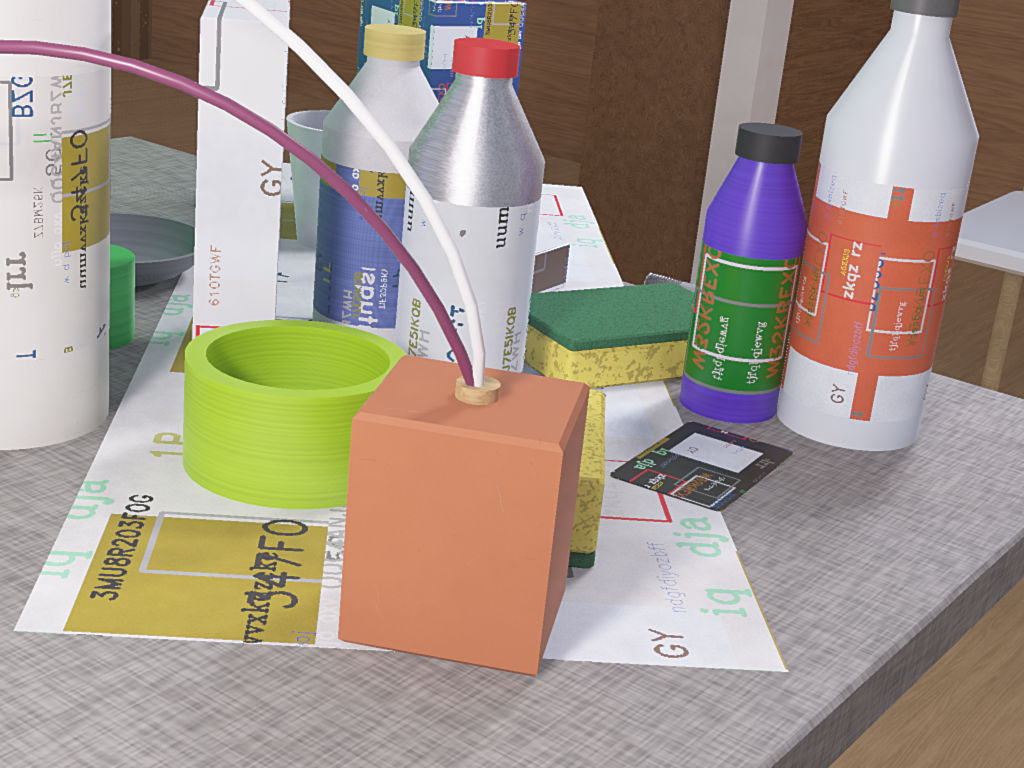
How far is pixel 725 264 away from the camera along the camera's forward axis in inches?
28.81

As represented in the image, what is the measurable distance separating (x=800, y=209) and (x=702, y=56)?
2287 mm

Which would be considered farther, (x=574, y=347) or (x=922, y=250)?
(x=574, y=347)

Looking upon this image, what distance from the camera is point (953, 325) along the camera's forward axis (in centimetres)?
330.9

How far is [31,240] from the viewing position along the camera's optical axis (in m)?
0.618

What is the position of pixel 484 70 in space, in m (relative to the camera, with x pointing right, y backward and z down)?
(-0.012, -0.691, -0.139)

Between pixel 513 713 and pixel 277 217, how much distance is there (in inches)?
11.00

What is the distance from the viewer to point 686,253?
306.3 centimetres

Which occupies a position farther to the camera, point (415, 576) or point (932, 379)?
point (932, 379)

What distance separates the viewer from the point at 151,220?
0.914 m

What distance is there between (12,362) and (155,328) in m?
0.170

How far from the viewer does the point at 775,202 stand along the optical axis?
2.367ft

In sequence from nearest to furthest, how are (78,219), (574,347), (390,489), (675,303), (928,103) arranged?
(390,489) < (78,219) < (928,103) < (574,347) < (675,303)

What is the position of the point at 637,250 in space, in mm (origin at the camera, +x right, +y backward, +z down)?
(253, -3129, -269)

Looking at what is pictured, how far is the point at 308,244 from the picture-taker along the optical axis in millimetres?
964

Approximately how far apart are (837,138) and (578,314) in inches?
6.54

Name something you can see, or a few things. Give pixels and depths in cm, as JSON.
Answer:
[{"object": "bottle", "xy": [747, 281], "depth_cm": 73.0}]

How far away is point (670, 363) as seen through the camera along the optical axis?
79.6 cm
